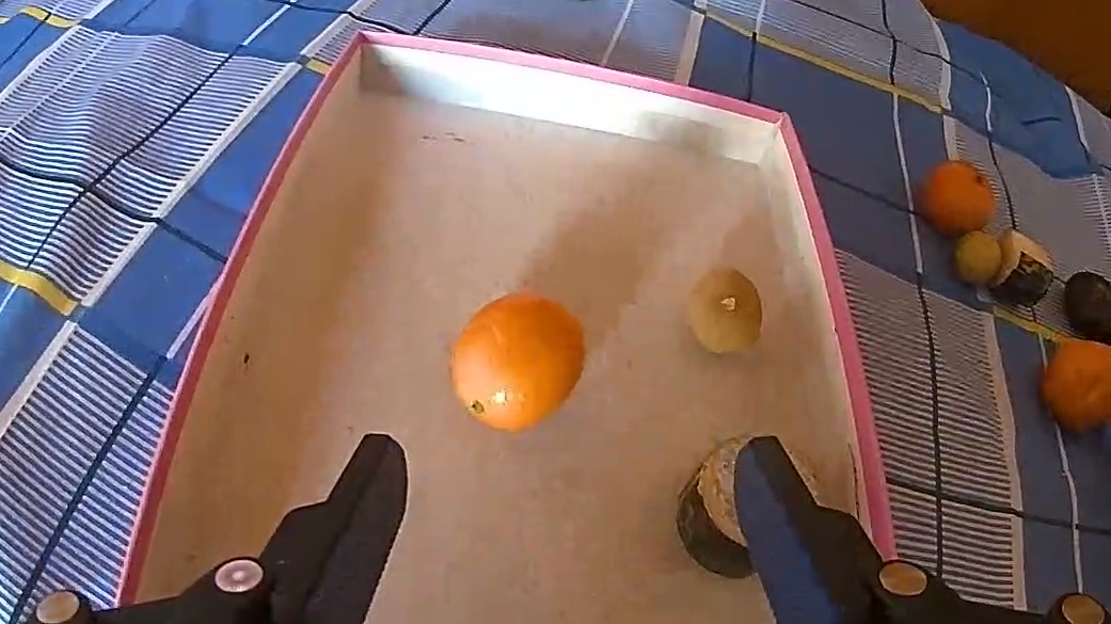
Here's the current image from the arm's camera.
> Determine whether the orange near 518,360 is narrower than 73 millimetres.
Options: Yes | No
Yes
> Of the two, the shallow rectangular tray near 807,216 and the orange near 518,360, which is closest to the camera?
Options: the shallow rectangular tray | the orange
the orange
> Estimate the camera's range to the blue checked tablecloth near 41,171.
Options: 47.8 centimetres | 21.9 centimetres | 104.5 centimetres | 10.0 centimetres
21.9 centimetres
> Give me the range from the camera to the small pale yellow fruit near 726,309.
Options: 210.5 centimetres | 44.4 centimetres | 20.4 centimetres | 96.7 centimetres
20.4 centimetres
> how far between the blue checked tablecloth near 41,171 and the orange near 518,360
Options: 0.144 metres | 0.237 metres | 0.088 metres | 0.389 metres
0.237 metres
